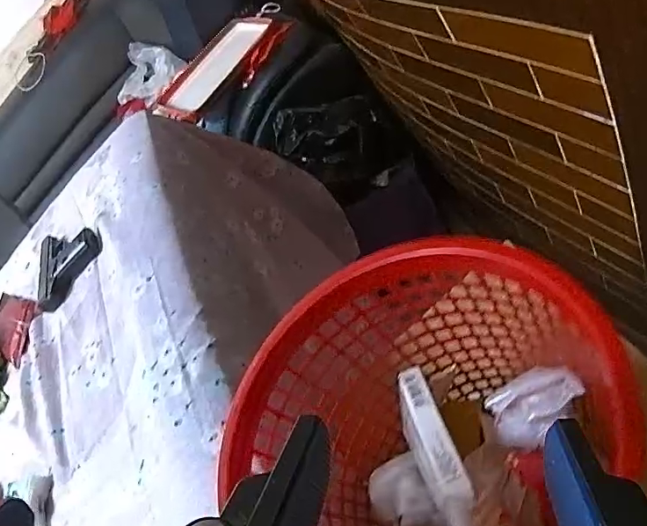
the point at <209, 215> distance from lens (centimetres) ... 61.6
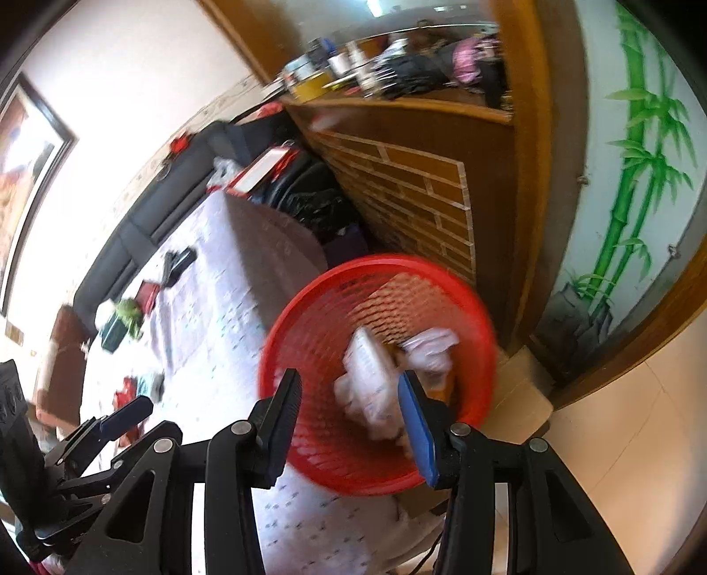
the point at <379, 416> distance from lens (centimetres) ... 24.2
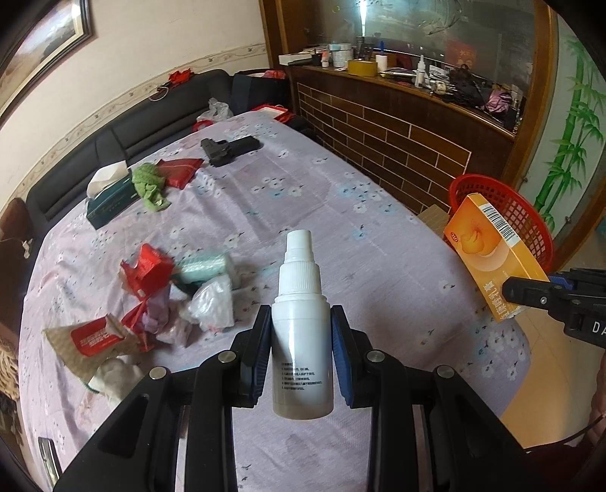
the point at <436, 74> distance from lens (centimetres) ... 44.7
